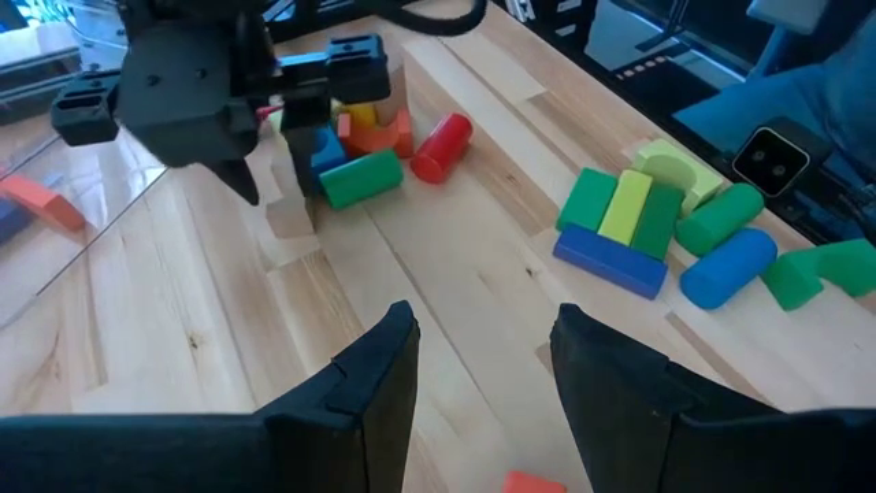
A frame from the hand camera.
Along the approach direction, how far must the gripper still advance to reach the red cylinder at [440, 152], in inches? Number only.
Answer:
10.4
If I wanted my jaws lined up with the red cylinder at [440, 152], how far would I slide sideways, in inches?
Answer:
0.5 to the left
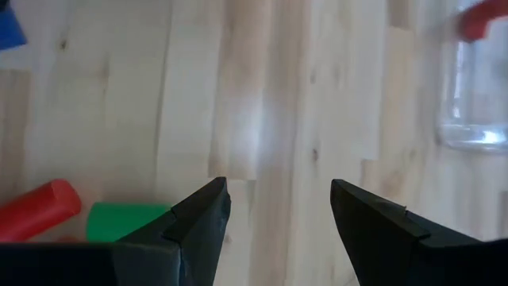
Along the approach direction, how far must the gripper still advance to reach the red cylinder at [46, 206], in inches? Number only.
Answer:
2.0
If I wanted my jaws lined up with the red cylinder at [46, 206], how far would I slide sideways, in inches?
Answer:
6.0 to the left
